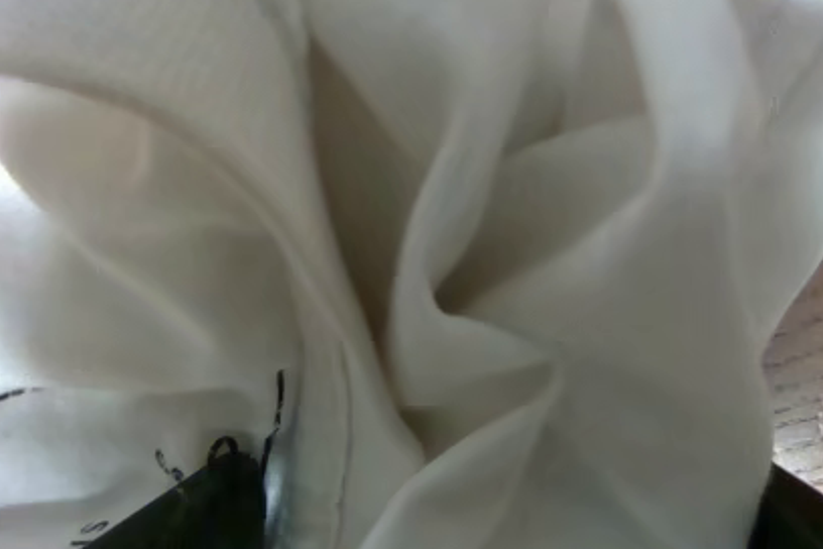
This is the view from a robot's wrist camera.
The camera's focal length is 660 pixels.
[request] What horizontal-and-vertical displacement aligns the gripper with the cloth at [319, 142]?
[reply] 0.023m left, then 0.045m up.
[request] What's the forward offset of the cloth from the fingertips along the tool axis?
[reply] Roughly 0.020m.
